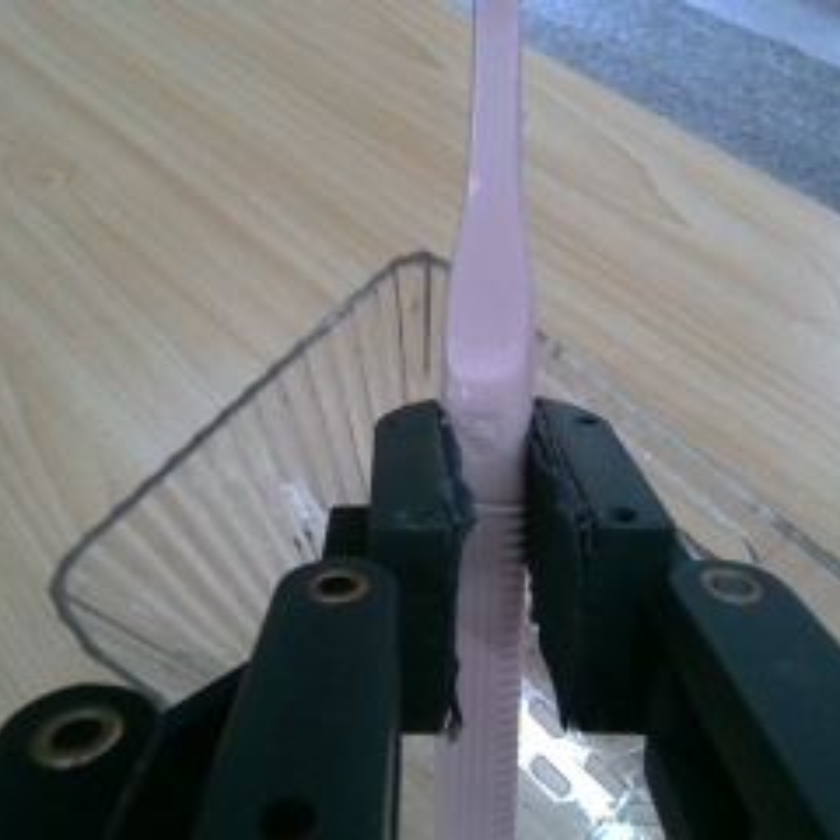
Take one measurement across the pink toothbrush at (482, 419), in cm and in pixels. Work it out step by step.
Actual span ≈ 1.1 cm
Edges: (445, 419), (529, 420)
Span in the image = √((529 - 445)² + (420 - 419)²) = 84 px
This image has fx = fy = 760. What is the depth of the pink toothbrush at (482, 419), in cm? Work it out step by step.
Distance = focal length · actual span / span in the image = 760 · 1.1 / 84 = 10.0 cm
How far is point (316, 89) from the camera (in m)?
0.340
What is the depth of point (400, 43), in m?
0.354
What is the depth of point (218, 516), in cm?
15.0
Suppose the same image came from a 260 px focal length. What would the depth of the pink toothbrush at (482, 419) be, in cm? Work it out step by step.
Distance = focal length · actual span / span in the image = 260 · 1.1 / 84 = 3.4 cm
